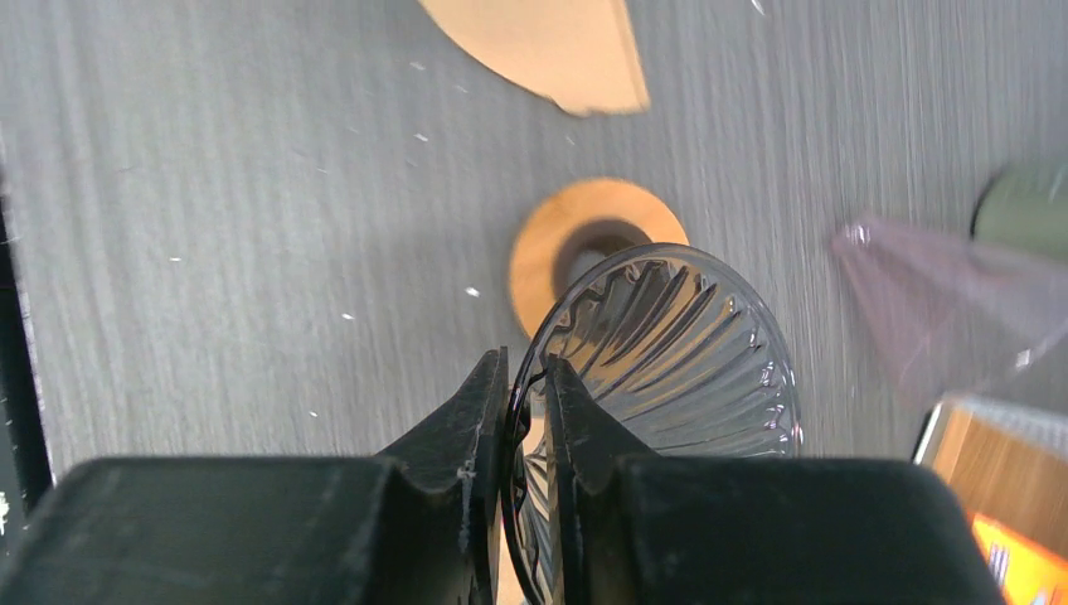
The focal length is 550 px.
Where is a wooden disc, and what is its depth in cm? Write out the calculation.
Position in the image: (602, 217)
Edge pixels: (510, 284), (655, 198)
Apparent size = √((655 - 510)² + (284 - 198)²) = 169 px
Actual size ≈ 8.9 cm
Distance from the camera = focal length × actual size / apparent size = 550 × 8.9 / 169 = 29.0 cm
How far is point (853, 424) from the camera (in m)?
0.359
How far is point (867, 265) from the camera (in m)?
0.354
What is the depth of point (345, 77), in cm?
25.8
